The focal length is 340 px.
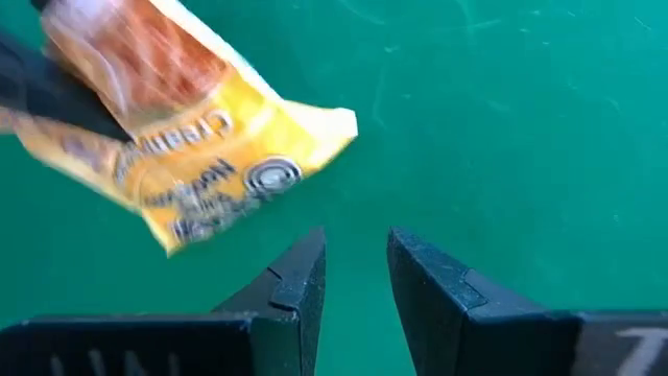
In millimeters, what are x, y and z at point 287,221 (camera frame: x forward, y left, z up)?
(202, 25, -20)

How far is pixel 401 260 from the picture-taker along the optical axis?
9.0cm

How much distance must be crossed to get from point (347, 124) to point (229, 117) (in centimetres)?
5.1

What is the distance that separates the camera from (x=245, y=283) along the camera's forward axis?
0.208 meters

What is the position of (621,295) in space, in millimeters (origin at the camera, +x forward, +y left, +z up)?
(162, -140, -51)

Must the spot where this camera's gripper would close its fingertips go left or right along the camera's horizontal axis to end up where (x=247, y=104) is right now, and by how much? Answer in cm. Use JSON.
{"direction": "left", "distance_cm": 4.2}

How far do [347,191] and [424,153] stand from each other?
4.8cm

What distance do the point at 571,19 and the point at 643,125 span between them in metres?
0.062

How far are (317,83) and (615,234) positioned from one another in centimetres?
17.2

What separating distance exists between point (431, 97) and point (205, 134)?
0.119 m

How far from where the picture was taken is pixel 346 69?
19.6 centimetres

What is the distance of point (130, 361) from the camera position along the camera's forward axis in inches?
1.42

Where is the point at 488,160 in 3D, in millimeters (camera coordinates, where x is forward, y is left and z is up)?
(177, -83, 15)

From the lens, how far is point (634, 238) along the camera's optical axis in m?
0.161

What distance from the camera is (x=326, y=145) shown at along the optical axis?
143 millimetres

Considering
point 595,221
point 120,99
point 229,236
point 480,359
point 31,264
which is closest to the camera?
point 480,359

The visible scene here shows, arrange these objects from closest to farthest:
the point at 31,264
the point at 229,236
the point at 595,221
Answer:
1. the point at 595,221
2. the point at 229,236
3. the point at 31,264

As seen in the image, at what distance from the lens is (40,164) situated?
24.8 cm

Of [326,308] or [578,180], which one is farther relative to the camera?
[326,308]

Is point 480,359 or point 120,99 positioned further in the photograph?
point 120,99

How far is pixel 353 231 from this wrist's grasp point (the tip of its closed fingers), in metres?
0.084

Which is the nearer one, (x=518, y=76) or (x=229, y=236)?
(x=518, y=76)

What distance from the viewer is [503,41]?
0.176 m

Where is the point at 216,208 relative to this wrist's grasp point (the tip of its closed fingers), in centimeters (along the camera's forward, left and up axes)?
(4.3, 6.1, 1.0)

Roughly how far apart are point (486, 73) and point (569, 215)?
0.083 meters

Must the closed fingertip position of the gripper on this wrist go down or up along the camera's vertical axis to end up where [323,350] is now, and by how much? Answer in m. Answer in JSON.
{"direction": "down", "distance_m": 0.075}

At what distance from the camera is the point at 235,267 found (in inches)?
8.27
